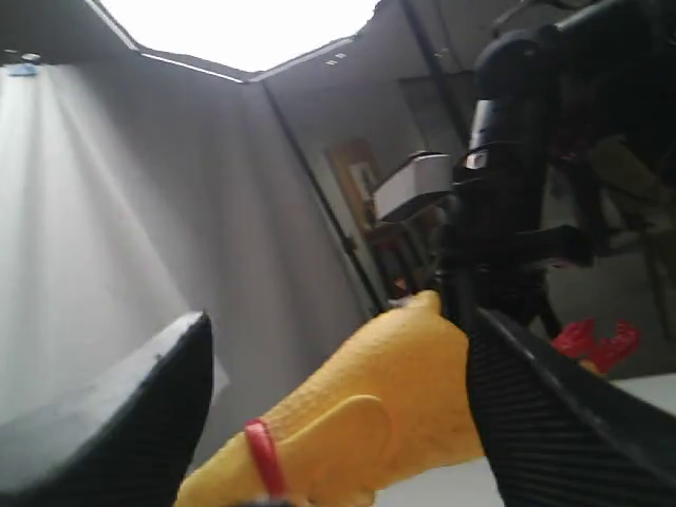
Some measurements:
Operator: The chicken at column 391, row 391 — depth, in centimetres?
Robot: 23.3
